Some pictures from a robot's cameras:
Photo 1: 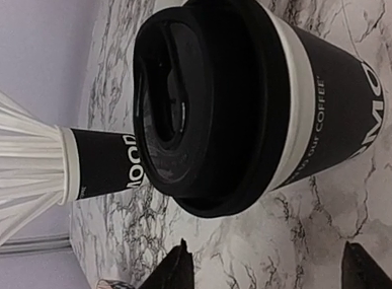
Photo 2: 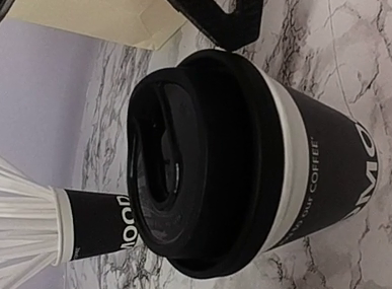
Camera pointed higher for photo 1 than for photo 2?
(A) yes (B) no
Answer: B
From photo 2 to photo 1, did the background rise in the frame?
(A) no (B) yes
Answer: B
